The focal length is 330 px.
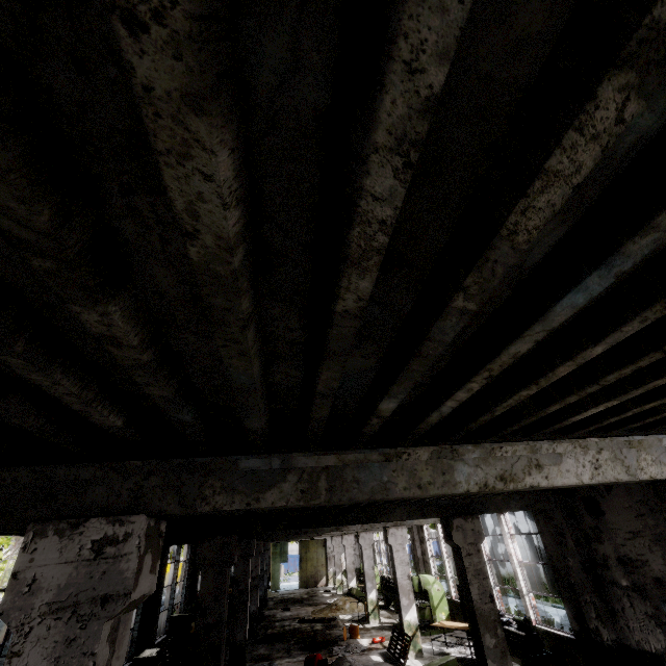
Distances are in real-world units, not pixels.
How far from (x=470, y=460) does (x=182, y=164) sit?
3.35m

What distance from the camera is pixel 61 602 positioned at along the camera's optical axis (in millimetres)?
2297

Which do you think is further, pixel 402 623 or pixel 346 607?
pixel 346 607

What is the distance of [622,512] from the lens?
7469 millimetres

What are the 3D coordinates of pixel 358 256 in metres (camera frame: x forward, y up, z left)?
(1.19, 0.27, -0.09)

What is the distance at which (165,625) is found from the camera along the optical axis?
13250 millimetres

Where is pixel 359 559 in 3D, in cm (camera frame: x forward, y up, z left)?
(3312, -2251, -264)

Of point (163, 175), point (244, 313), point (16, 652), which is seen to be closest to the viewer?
point (163, 175)

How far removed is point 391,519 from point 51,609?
7471 mm

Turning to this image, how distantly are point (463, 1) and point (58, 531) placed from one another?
365 cm

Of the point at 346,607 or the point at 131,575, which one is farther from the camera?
the point at 346,607

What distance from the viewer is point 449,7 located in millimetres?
641

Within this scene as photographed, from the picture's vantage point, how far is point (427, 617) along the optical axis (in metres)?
14.3

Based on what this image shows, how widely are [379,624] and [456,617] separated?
12.9 feet

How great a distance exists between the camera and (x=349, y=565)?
74.0 feet

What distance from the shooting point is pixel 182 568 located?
52.0 ft

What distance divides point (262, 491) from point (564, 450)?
9.80 feet

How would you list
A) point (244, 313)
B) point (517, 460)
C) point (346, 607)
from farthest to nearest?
1. point (346, 607)
2. point (517, 460)
3. point (244, 313)

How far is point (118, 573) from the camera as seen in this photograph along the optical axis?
241cm

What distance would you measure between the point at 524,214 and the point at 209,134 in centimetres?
97

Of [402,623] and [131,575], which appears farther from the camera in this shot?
[402,623]

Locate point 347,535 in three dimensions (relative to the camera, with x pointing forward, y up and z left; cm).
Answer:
(2350, -1428, -99)

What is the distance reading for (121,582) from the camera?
2393mm
